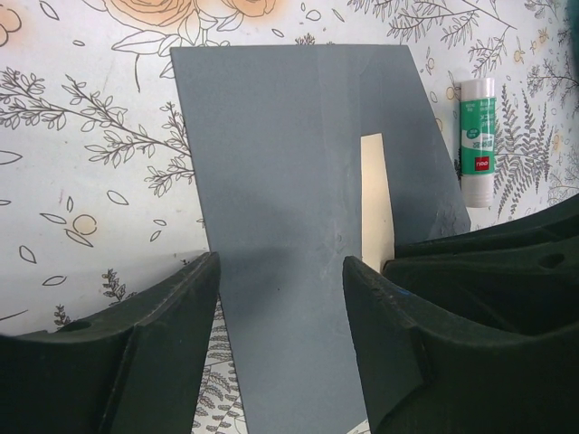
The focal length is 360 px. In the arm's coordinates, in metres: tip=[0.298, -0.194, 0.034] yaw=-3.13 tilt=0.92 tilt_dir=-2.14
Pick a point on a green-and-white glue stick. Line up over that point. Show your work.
Green-and-white glue stick: pixel (477, 92)
Where the gripper would land: (257, 254)
Gap right in the picture ≈ 0.147 m
Gap up in the picture ≈ 0.085 m
Picture right, in the arm's axes = (cos(yaw), sin(yaw)) = (cos(-3.13), sin(-3.13)) = (-1.000, -0.012)
Picture up, in the arm's axes = (-sin(yaw), cos(yaw)) = (0.012, -1.000)
Move = gap right × picture right + gap up × picture up = 0.147 × (-1.000, -0.012) + 0.085 × (0.012, -1.000) = (-0.146, -0.087) m
New position = tip + move = (0.298, -0.194) + (-0.146, -0.087) = (0.152, -0.281) m
Distance to move = √((-0.146)² + (-0.087)²) = 0.170 m
Lined up before moving (within 0.02 m)? 0.170 ≥ 0.02, so no
